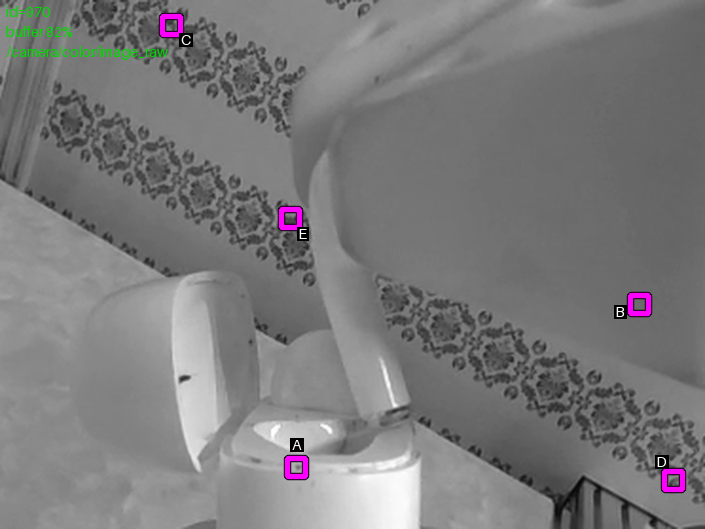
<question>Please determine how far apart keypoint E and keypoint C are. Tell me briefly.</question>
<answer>Looks like 237 millimeters.</answer>
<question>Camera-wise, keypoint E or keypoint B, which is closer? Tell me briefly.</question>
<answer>Keypoint B is closer.</answer>
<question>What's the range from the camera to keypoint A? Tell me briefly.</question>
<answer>Maybe 65 millimeters.</answer>
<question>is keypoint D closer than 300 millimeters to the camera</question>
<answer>No</answer>
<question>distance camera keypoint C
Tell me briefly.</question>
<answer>Maybe 782 millimeters.</answer>
